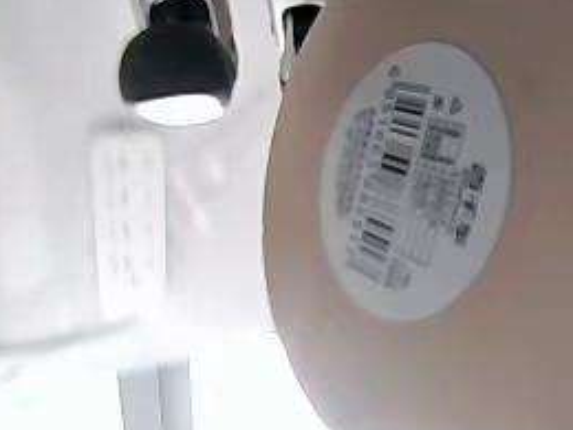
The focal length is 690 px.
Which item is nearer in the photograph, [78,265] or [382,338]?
[382,338]

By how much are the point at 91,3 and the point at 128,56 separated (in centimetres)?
54.4

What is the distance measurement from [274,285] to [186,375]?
76.7 cm

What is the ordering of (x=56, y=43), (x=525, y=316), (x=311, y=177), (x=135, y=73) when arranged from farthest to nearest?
(x=56, y=43)
(x=135, y=73)
(x=311, y=177)
(x=525, y=316)

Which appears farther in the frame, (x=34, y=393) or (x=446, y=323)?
(x=34, y=393)

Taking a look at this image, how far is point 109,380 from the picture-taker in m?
0.80

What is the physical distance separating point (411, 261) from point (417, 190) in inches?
0.40

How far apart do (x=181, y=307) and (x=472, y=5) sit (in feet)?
2.36

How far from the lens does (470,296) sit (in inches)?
3.42

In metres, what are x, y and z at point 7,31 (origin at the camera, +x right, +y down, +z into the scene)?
(-0.234, -0.157, 0.643)

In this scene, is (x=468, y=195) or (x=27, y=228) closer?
(x=468, y=195)

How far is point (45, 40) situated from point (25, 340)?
0.991 ft

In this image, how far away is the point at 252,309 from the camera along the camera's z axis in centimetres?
81.7

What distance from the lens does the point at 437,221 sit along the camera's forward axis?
91 millimetres

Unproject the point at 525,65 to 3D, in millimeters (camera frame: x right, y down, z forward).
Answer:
(29, -19, 81)

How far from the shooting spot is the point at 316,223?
111mm

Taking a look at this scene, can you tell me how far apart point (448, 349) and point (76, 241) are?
676 millimetres

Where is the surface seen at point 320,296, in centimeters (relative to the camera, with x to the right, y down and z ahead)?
(0.6, 1.3, 10.8)

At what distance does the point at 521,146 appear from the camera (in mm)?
81

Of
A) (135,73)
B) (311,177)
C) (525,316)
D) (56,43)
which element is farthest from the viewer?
(56,43)

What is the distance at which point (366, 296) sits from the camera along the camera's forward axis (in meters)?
0.10

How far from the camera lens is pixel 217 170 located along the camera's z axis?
0.74m

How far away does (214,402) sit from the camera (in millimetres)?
903
